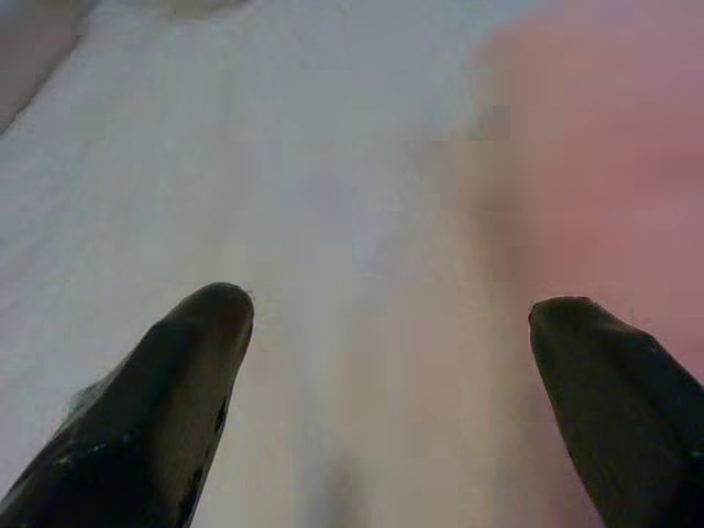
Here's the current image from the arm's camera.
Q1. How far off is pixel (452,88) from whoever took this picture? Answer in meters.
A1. 0.438 m

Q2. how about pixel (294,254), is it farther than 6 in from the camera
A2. Yep

